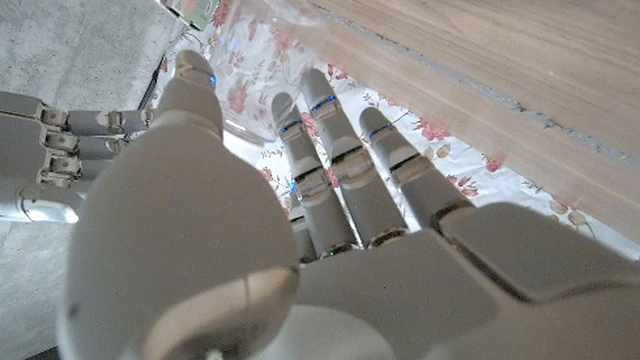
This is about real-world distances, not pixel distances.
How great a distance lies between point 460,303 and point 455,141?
53.6cm

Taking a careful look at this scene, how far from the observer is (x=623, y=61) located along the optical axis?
16.5cm

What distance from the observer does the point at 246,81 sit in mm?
128

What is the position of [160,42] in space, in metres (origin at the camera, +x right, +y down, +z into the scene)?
(-0.492, -0.389, 0.834)

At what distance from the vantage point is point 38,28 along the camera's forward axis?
58.5 cm

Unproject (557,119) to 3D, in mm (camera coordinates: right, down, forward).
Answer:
(186, -44, 262)

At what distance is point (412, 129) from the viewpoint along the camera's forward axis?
1.875 feet

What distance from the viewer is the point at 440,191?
4.01 inches

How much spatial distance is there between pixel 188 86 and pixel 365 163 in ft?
0.237

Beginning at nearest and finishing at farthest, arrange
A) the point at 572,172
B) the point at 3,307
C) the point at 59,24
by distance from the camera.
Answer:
the point at 572,172, the point at 59,24, the point at 3,307

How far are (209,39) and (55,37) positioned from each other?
0.363 m

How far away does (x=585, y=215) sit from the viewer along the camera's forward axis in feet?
1.599

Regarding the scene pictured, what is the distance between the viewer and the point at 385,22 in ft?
0.916

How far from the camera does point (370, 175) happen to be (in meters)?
0.120

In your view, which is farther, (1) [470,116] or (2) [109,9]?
(2) [109,9]

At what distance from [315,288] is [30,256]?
128.2 cm

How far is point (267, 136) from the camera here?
0.141 m

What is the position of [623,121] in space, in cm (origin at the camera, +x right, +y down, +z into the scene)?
(18.8, -3.3, 21.3)

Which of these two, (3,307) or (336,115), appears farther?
(3,307)

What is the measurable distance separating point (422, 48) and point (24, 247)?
1.226m

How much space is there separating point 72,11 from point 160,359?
907 mm

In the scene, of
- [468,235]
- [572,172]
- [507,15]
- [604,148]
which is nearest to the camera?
[468,235]

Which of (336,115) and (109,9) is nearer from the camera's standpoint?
(336,115)
